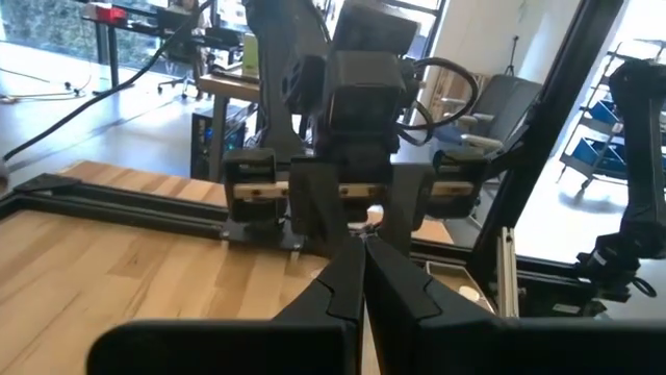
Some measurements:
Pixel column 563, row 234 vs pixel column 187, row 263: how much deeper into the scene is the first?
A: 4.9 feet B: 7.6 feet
B
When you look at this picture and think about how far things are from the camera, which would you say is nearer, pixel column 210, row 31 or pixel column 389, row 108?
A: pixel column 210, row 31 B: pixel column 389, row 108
B
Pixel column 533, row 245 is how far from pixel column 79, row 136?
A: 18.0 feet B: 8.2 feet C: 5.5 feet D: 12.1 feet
D
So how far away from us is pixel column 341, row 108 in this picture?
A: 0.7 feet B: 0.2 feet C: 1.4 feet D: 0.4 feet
A
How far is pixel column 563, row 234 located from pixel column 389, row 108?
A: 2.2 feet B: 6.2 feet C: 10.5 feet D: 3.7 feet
C
